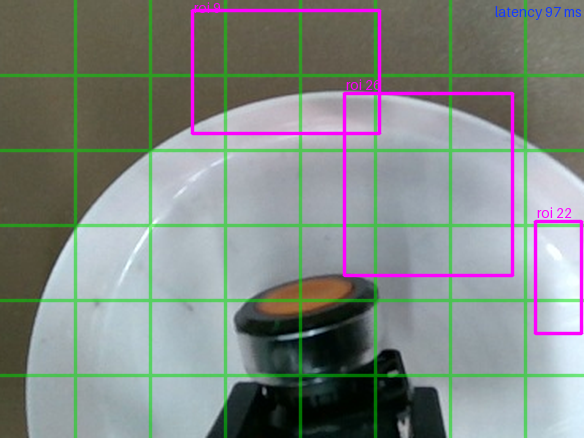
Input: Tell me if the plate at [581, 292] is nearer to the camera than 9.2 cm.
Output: No
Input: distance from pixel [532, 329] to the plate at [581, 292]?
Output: 1.7 cm
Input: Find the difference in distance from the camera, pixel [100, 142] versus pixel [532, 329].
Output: 3.0 cm
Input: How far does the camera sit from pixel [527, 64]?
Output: 15.7 cm
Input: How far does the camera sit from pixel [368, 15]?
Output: 16.6 cm
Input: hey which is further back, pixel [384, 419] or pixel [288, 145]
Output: Pixel [288, 145]
